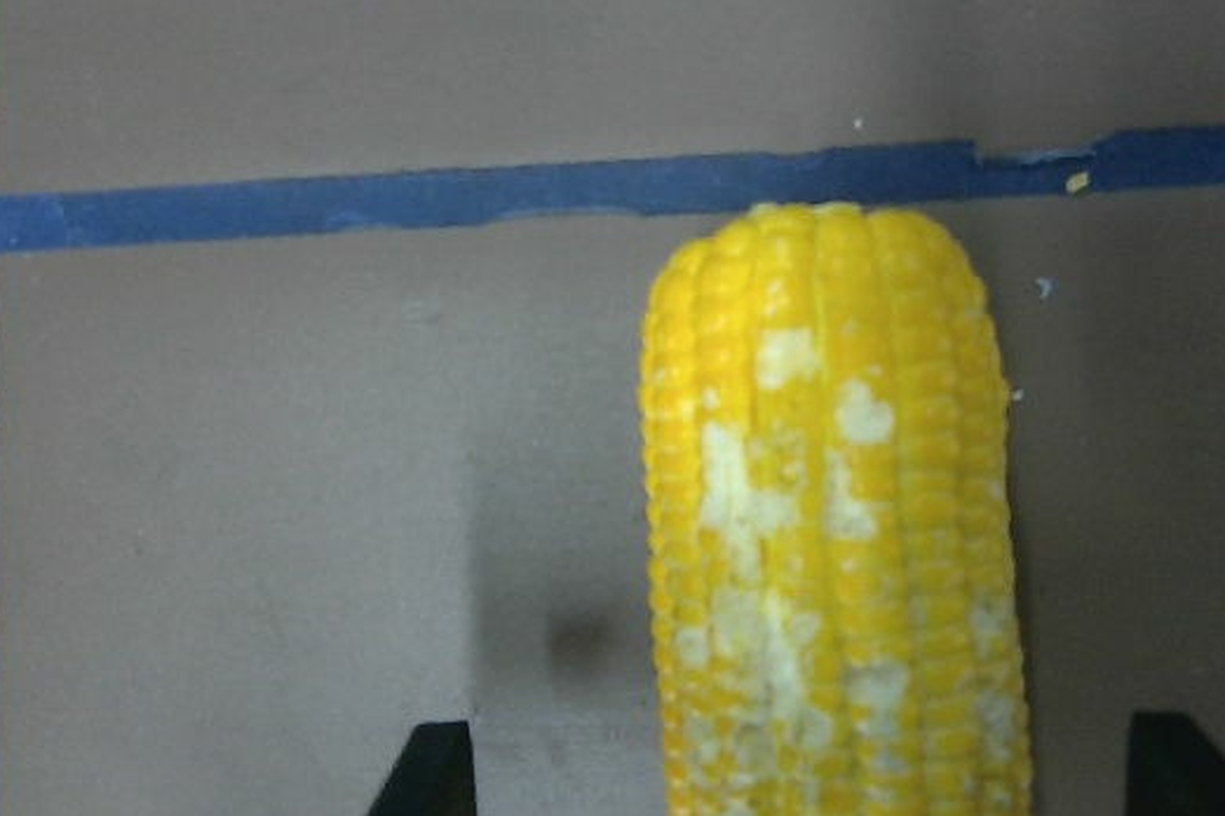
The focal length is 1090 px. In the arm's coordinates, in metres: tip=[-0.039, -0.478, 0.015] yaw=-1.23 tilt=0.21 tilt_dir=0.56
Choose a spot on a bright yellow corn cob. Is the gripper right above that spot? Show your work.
Bright yellow corn cob: pixel (824, 397)
Where the gripper would land: (792, 745)
Offset right in the picture ≈ 0.004 m
Offset up in the picture ≈ 0.050 m
Picture right, in the arm's axes = (cos(yaw), sin(yaw)) = (cos(-1.23), sin(-1.23)) = (0.334, -0.942)
Picture up, in the arm's axes = (-sin(yaw), cos(yaw)) = (0.942, 0.334)
Move = offset right * picture right + offset up * picture up = 0.004 * (0.334, -0.942) + 0.050 * (0.942, 0.334) = (0.048, 0.013) m
New position = tip + move = (-0.039, -0.478) + (0.048, 0.013) = (0.009, -0.465) m
Distance to move = sqrt(0.048^2 + 0.013^2) = 0.050 m
Lined up (within 0.02 m)? 0.050 >= 0.02, so no
